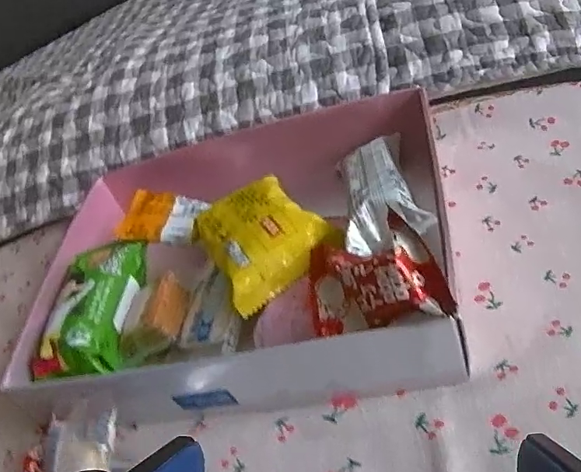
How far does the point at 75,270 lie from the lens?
350 mm

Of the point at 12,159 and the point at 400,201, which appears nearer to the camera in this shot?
the point at 400,201

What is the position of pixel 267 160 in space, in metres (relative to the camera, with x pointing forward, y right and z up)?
(0.405, -0.017, 0.053)

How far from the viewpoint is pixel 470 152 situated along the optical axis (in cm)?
36.2

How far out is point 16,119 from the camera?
542 millimetres

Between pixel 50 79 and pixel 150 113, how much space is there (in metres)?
0.249

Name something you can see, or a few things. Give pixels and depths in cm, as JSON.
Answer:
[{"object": "pink box", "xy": [236, 380], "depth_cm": 25.4}]

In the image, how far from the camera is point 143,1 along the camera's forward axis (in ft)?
2.555

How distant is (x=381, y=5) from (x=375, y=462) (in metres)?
0.347

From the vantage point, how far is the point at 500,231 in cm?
30.4

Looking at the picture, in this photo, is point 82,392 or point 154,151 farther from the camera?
point 154,151

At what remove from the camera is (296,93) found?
1.358 ft

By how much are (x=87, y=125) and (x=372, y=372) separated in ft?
1.146

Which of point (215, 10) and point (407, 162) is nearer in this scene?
point (407, 162)

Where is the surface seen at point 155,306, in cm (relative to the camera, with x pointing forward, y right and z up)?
(31.1, -7.5, -3.7)

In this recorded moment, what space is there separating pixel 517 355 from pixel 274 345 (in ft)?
0.368

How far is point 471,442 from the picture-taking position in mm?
221

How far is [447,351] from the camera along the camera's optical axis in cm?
23.0
